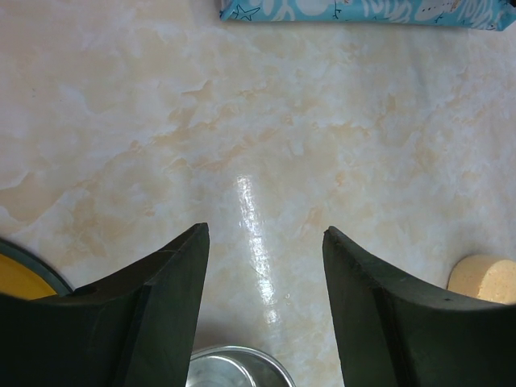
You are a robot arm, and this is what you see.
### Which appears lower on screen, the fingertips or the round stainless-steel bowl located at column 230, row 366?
The round stainless-steel bowl located at column 230, row 366

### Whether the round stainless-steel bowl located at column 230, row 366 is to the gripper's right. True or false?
False

